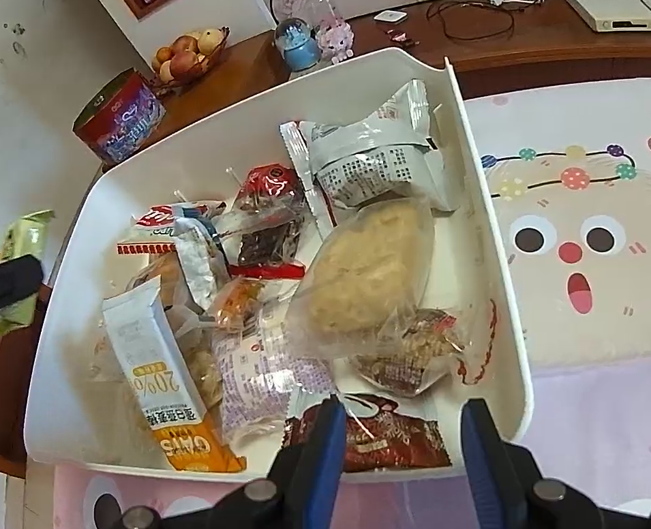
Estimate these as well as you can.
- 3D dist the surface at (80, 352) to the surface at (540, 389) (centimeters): 32.2
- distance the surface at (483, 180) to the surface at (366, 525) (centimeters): 17.8
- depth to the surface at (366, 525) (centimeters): 18.5
